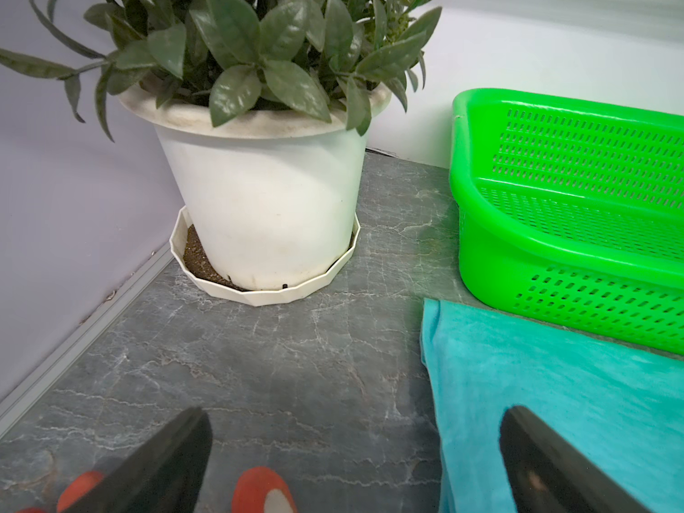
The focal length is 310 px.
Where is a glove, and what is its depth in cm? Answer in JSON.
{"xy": [264, 495], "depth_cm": 15.1}
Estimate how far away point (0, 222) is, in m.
0.20
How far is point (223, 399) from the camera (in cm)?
19.3
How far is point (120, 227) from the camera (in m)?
0.29
